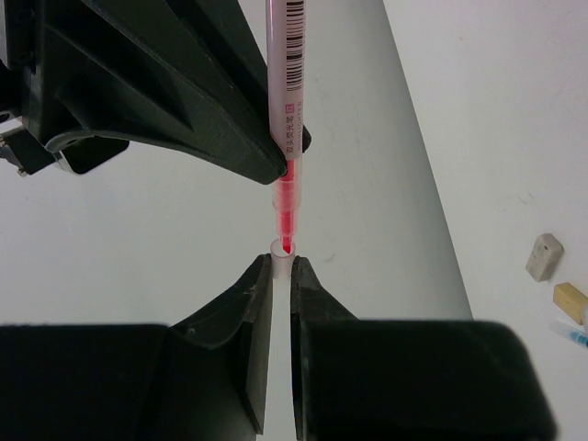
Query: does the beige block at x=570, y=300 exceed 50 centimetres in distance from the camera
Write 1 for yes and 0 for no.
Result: 0
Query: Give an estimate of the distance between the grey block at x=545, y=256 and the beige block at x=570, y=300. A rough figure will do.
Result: Best guess: 4 centimetres.
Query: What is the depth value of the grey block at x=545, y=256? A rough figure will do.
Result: Depth: 33 centimetres.
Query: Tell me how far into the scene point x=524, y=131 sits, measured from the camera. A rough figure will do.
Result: 32 centimetres or so.
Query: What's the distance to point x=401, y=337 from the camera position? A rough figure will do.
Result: It's 3 centimetres away.
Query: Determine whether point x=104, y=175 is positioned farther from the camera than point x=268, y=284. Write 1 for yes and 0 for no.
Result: 1
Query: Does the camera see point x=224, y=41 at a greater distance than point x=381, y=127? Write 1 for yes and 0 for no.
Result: 0
